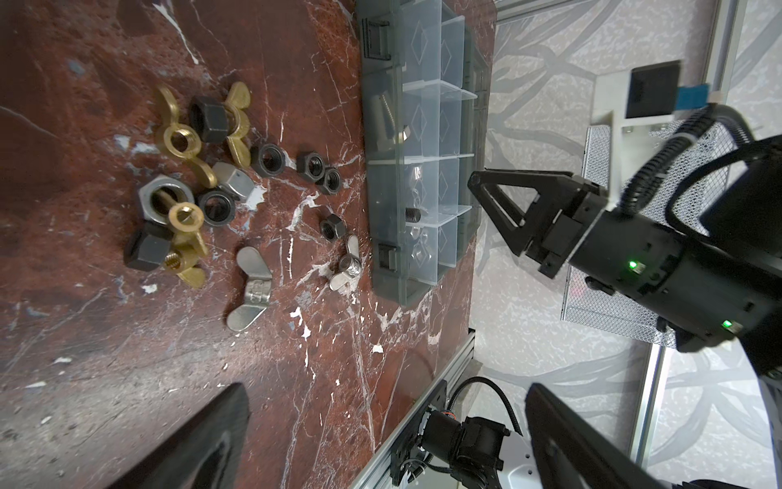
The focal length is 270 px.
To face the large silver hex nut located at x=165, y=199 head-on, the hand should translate 5 inches left and 2 inches up.
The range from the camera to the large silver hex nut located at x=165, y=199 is 6 inches.
